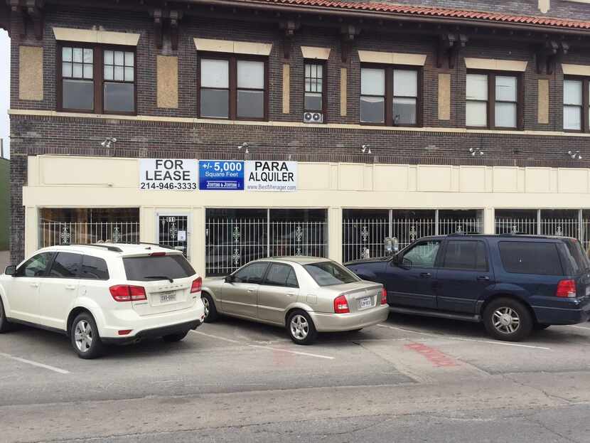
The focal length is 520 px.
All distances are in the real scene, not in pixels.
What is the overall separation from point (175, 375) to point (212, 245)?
7164 millimetres

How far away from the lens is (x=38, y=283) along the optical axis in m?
8.18

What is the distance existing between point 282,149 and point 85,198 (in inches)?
204

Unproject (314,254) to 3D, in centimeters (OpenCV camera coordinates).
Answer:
(54, 90, 1442)

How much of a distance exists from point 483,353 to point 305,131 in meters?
8.08

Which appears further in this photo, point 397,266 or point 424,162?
point 424,162

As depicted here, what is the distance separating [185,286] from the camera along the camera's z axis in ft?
26.1

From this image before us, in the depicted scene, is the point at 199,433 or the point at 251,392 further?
the point at 251,392

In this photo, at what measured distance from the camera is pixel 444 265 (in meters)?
9.72

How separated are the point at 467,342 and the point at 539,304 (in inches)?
52.3

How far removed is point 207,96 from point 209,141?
1245mm

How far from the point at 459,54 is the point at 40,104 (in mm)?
11354

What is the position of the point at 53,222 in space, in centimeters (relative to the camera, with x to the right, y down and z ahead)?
(-597, 4, 1291)

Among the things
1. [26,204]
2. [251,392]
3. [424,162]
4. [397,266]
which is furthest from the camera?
[424,162]

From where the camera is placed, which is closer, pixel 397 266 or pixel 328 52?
pixel 397 266

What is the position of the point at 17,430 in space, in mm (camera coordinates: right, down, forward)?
(-2587, 1947, 4863)

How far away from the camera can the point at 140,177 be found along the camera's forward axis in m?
13.3

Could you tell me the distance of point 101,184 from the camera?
42.8 feet

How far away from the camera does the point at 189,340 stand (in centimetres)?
872

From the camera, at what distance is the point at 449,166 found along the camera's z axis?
15.0m

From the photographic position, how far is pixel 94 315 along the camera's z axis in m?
7.30

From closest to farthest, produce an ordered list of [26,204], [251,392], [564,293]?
[251,392], [564,293], [26,204]

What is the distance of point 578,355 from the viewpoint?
7.95 m
